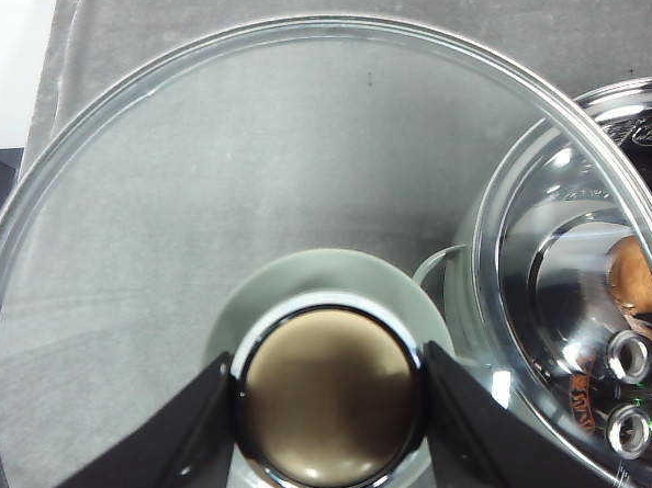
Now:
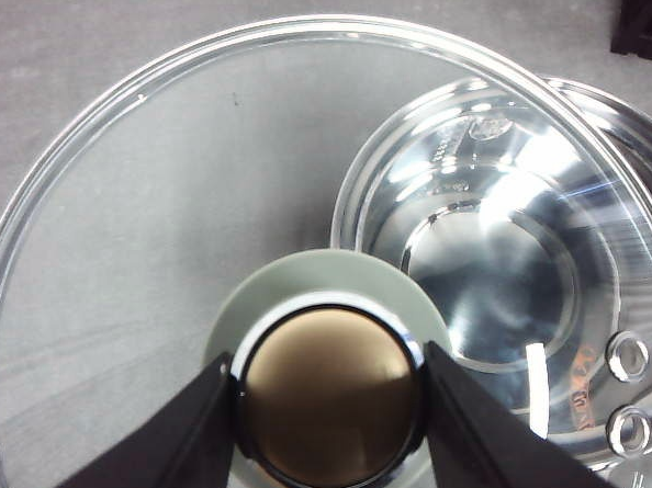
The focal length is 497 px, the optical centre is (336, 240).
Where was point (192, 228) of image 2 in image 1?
[314, 203]
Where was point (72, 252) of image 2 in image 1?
[202, 212]
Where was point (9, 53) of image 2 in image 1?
[162, 16]
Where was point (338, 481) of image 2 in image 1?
moved
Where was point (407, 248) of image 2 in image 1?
[540, 251]
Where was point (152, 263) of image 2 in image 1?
[272, 232]
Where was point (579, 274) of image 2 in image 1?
out of view
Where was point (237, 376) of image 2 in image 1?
on the gripper
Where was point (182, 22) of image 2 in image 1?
out of view
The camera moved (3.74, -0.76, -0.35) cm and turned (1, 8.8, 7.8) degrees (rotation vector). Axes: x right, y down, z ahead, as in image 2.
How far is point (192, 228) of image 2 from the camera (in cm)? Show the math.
In image 1: (314, 203)
Lens distortion: small
With the camera's turn undone = (314, 203) rotated by (-1, -8.8, -7.8) degrees = (232, 220)
Shift in x = 232 - 192 = 40 px
Pixels from centre = 232 - 336 = -104 px
Depth = (focal length * move right - pixels from centre * move ahead) / shift = (497 * 3.74 - (-104) * (-0.35)) / 40 = (1858.78 - 36.4) / 40 = 1822.38 / 40 = 45.6 cm
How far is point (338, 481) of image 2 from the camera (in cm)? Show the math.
In image 1: it moved, so can't triangulate
Depth by eye ≈ 10.4 cm
